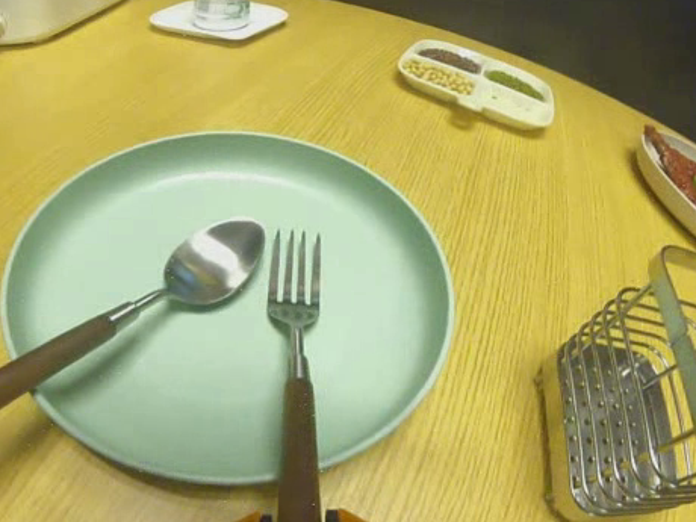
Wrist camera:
Taking pixel [149, 451] as the reference, how far behind it is pixel [147, 372] in depth, in inches? Answer: approximately 1.1 in
Work out how far pixel [153, 285] is from the camera's viewpoint. Give it in inches. Answer: approximately 8.8 in
Estimate the camera's range to pixel [146, 182]. Give it in inches. Answer: approximately 10.4 in
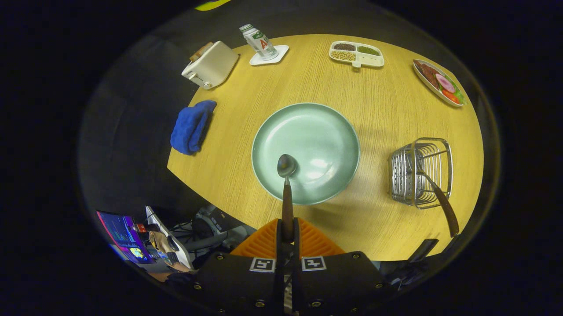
Taking pixel [290, 115] as the reference, how far behind it is pixel [218, 198] in depth, in inches? Answer: approximately 2.2 in
Work out how far pixel [267, 205] is from the camera's viewpoint. Give it in inches. Answer: approximately 11.0 in
Estimate the camera's range to pixel [279, 130]. Give it in inches. Answer: approximately 11.2 in
